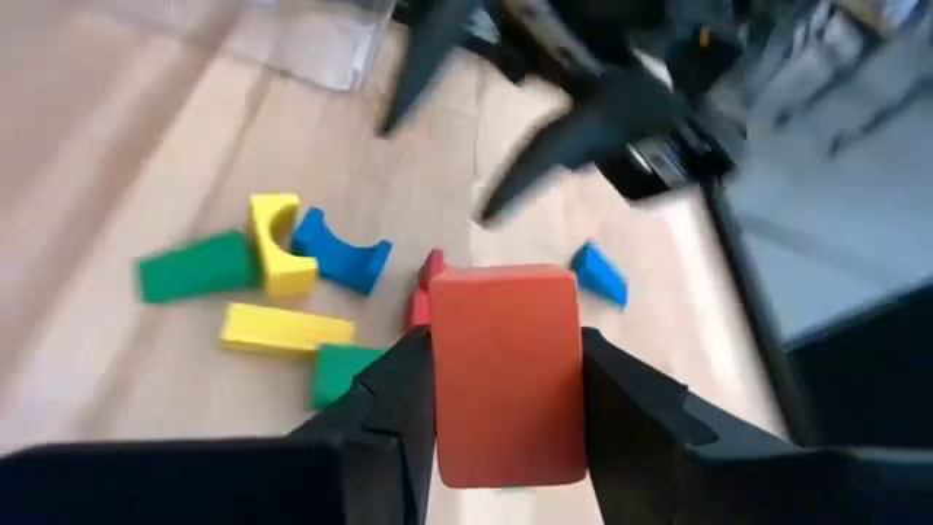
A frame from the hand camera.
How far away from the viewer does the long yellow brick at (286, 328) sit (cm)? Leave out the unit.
27.5

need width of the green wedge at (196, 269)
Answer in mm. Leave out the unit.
34

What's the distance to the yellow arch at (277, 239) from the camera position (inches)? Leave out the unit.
11.8

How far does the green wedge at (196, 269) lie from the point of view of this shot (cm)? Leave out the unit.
27.6

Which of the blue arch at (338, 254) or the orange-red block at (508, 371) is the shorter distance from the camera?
orange-red block

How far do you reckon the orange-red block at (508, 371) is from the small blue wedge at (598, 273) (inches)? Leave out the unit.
12.8

